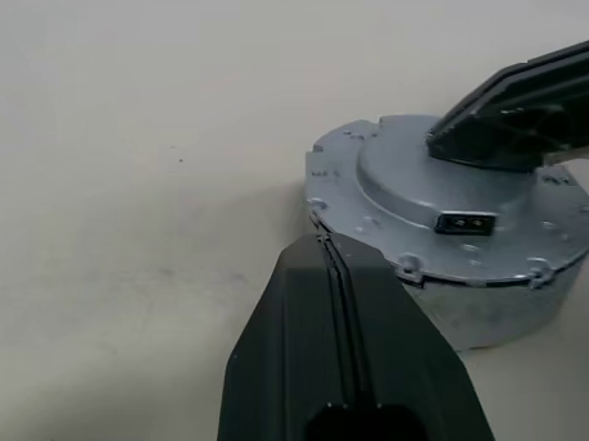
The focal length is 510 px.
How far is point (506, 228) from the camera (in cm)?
14.9
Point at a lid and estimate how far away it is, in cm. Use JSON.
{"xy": [453, 219], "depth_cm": 14.3}
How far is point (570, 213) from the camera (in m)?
0.157
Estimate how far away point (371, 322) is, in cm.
6.7
